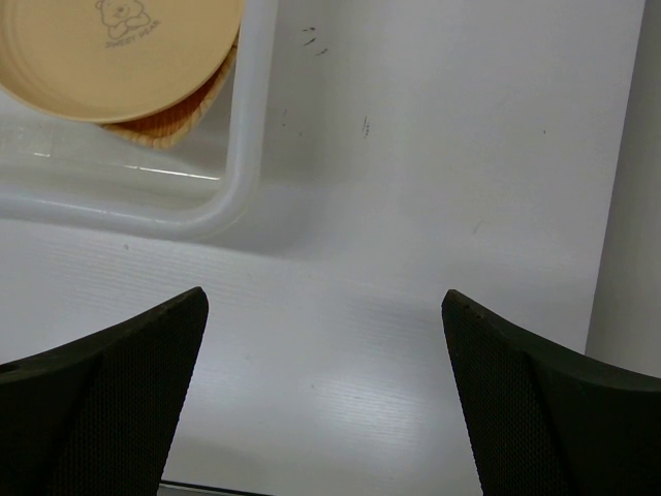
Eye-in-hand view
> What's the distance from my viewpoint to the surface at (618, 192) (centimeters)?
36.8
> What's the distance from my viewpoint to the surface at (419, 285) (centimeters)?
36.2
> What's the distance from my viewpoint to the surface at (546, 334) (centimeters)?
36.8
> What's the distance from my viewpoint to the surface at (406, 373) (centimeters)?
36.3
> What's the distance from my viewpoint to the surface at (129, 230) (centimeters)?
23.2
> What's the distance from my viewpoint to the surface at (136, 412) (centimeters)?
9.8
